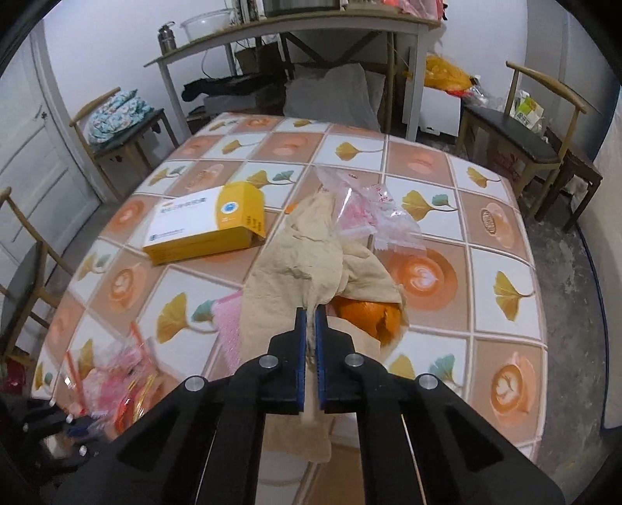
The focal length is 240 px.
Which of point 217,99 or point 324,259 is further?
point 217,99

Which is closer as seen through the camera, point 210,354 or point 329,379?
point 329,379

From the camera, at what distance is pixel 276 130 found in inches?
15.28

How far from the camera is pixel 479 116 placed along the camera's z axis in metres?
0.624

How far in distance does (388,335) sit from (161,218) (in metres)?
0.245

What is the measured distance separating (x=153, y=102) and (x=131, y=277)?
1505mm

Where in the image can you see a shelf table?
[295, 27]

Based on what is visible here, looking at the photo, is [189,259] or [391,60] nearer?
[189,259]

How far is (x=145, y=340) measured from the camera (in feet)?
0.579

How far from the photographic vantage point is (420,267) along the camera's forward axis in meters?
0.199

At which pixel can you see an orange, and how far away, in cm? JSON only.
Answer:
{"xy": [367, 315], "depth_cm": 12.3}

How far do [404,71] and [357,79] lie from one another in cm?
46.7

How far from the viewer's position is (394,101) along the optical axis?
1.180 metres

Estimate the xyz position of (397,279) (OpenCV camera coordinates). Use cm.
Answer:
(7.6, 2.0, 19.4)

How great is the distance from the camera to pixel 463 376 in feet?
0.449

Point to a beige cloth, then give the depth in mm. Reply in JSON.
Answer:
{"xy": [303, 264], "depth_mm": 134}

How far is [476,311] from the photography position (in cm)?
16.5

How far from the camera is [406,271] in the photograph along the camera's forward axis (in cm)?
19.9

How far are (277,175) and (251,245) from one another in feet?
0.386

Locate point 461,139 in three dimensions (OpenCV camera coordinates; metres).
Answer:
(0.654, -0.498, 0.782)

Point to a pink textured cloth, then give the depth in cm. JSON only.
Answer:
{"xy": [228, 322], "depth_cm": 17.2}
